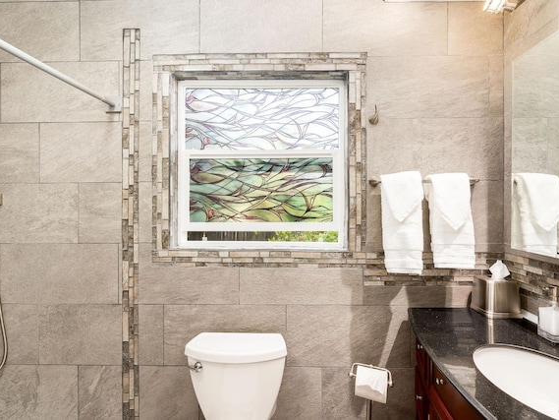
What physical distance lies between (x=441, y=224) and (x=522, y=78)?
0.74m

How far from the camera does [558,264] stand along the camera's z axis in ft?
4.24

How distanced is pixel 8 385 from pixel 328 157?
1993 millimetres

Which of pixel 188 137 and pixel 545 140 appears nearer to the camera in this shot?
pixel 545 140

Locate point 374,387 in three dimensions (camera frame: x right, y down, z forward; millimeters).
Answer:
(390, 724, 1429)

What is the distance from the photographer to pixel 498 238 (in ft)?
5.50

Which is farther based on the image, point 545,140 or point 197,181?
point 197,181

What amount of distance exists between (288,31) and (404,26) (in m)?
0.56

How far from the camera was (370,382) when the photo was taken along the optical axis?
144cm

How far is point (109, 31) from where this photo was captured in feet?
5.68

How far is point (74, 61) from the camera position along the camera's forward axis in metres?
1.75

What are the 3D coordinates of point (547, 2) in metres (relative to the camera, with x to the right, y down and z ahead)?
(1.08, -0.84, 1.41)

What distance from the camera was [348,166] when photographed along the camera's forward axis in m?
1.73

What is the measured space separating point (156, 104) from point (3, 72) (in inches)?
31.2

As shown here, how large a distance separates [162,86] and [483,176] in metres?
1.63

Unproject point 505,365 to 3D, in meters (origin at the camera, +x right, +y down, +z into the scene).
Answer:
(0.75, 0.52, 1.16)

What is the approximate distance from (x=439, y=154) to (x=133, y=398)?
1918mm

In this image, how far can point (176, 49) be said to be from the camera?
1726 millimetres

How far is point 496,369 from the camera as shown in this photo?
1.15 m

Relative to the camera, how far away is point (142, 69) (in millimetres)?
1735

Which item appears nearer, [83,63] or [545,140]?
[545,140]
